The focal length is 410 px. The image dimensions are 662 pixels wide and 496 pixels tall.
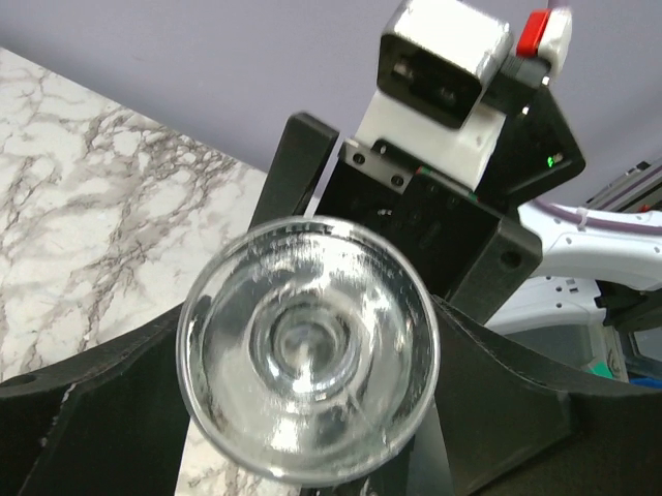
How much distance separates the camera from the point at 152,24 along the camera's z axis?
1.970 ft

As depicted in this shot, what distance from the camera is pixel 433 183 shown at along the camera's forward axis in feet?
0.556

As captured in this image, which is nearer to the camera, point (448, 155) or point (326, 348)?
point (326, 348)

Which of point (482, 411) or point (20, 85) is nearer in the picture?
point (482, 411)

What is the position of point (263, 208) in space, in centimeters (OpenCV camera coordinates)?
(-3.1, -1.9, 17.6)

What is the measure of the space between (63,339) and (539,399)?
0.549 metres

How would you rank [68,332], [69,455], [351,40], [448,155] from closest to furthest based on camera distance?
[69,455]
[448,155]
[68,332]
[351,40]

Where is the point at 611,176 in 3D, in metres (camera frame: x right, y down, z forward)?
(0.426, -0.118, 0.616)

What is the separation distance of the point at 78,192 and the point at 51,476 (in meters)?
0.615

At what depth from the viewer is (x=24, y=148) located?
0.579m

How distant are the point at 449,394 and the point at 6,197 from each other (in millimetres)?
641

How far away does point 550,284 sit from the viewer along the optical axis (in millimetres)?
449

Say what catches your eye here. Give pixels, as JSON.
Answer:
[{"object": "wine glass", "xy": [307, 346]}]

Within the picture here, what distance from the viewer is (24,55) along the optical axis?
0.677 meters

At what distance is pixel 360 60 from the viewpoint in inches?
22.40

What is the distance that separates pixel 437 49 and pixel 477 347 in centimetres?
10.0

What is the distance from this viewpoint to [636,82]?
0.505 m

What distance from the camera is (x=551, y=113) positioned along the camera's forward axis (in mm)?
199
